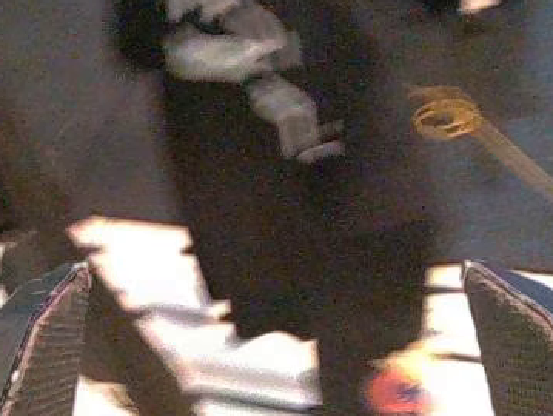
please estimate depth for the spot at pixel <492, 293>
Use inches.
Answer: roughly 4.1 in
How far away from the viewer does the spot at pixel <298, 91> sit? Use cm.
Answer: roughly 36.9 cm
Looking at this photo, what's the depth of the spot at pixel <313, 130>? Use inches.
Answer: roughly 14.7 in
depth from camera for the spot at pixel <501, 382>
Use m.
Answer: roughly 0.104 m
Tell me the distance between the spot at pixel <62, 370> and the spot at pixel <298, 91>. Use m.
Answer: roughly 0.297 m
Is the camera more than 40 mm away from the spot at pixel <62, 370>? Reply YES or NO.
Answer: YES
